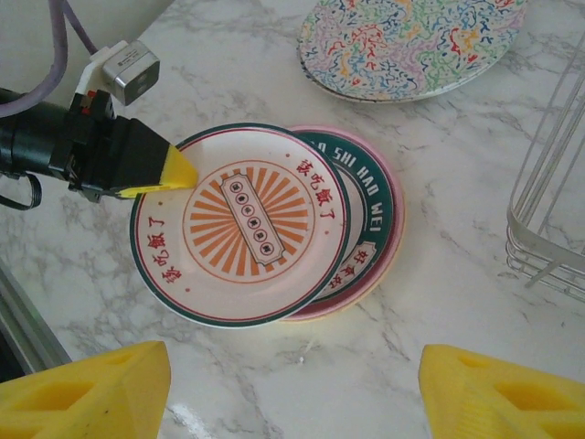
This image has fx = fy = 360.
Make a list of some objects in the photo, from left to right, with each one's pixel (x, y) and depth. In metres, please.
colorful speckled plate: [264, 228], 0.302 m
colorful speckled plate: [373, 50], 0.425 m
colorful speckled plate: [375, 191], 0.332 m
metal wire rack: [546, 242], 0.188 m

